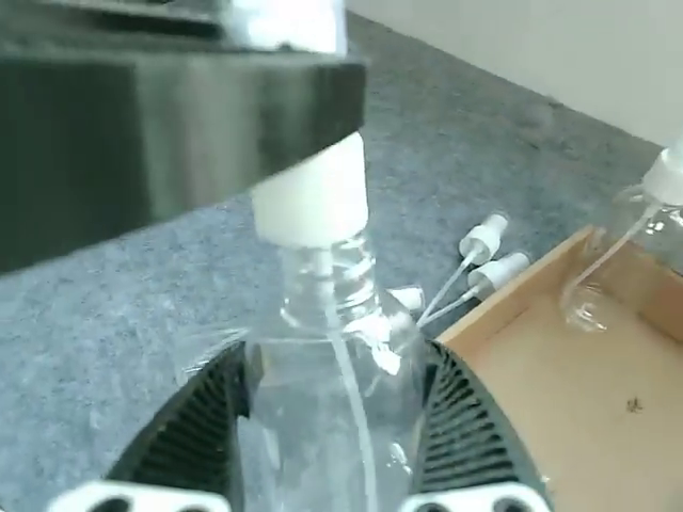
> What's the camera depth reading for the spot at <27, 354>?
approximately 28.1 cm
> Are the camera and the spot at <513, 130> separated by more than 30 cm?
yes
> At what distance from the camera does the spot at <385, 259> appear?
approximately 32.8 cm
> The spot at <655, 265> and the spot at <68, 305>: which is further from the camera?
the spot at <68, 305>
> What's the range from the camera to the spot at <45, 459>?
approximately 24.2 cm
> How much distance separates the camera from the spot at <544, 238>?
approximately 34.1 cm
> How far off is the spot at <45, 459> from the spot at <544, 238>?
approximately 32.8 cm
